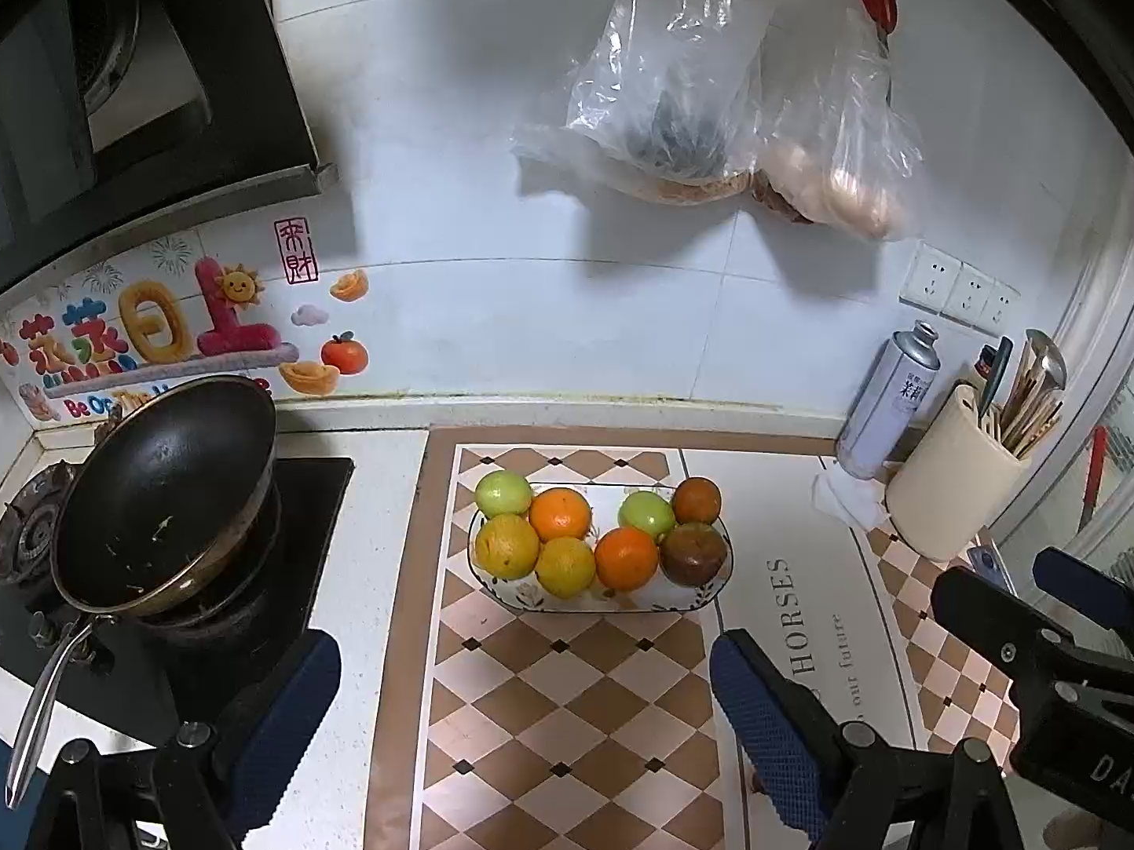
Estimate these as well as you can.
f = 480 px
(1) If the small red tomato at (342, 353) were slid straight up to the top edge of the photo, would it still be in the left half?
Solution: yes
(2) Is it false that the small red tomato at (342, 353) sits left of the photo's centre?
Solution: no
